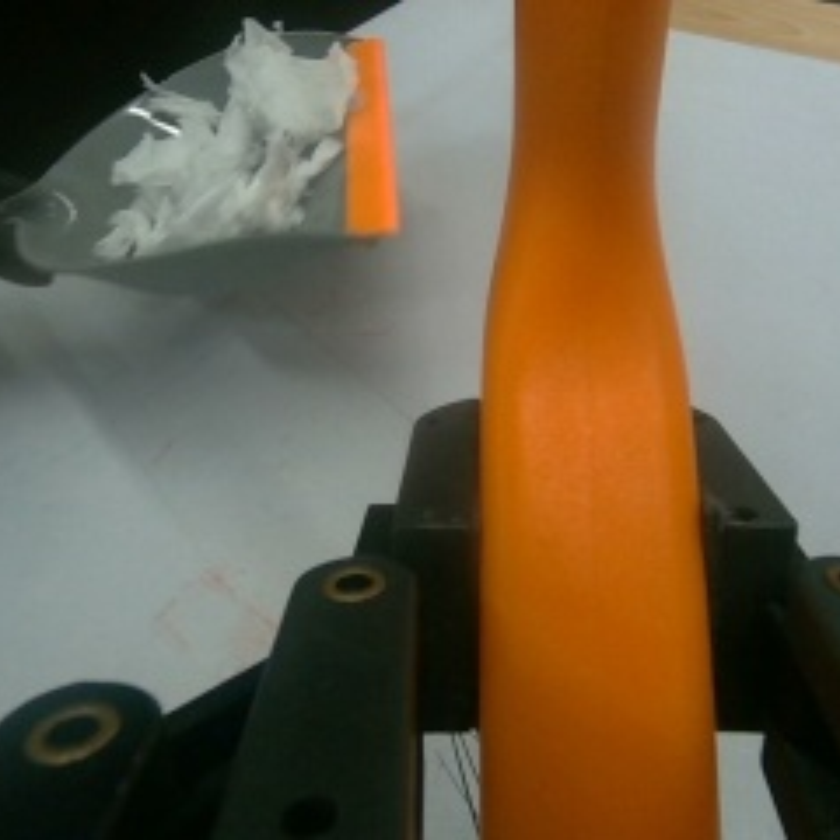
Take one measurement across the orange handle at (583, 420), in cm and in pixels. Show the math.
Real span: about 2.2 cm
Endpoints: (485, 424), (688, 416)
Span in the image = sqrt((688 - 485)^2 + (424 - 416)^2) = 203 px
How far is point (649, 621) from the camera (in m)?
0.07
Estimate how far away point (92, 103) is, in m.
0.52
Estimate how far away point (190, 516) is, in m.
0.29
